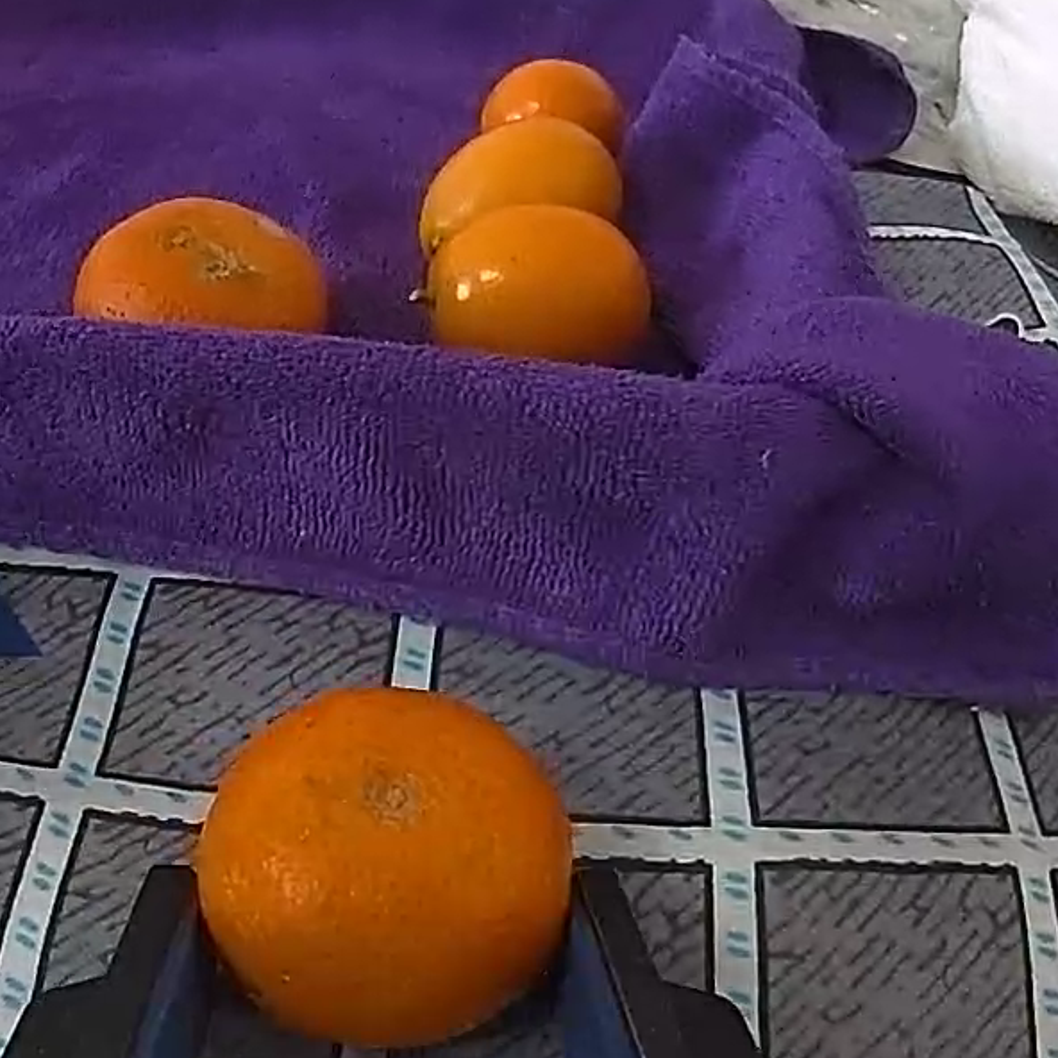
Taking the purple towel-lined tray seen at (881,494) as reference, does the mandarin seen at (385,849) lie to the right or left of it in the picture? -> left
Would the mandarin be narrow enough for fingers opened to 18 mm? (Y/N) -> N
